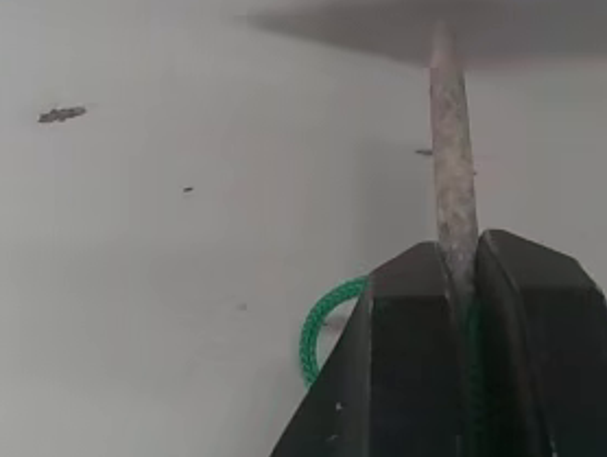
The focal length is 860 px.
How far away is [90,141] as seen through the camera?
144mm

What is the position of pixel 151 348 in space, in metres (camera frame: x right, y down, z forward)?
(-0.021, 0.017, 0.127)

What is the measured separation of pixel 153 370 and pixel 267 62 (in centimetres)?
5.8

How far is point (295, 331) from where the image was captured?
0.128 m

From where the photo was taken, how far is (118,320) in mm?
129

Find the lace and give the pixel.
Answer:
(450,160)

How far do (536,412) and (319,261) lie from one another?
0.070 m

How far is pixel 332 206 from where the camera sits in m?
0.137

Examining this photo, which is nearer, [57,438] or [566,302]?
[566,302]

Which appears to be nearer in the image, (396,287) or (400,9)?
(396,287)

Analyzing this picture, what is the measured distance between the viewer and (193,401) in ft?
0.403

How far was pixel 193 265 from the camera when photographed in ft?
0.437

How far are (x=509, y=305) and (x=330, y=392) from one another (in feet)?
0.059

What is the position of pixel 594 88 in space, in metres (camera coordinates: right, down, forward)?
(0.052, -0.025, 0.149)

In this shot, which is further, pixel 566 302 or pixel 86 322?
pixel 86 322

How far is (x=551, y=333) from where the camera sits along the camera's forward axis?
7.3 centimetres

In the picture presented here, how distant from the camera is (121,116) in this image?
0.146 metres

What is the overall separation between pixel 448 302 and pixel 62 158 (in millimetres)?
84
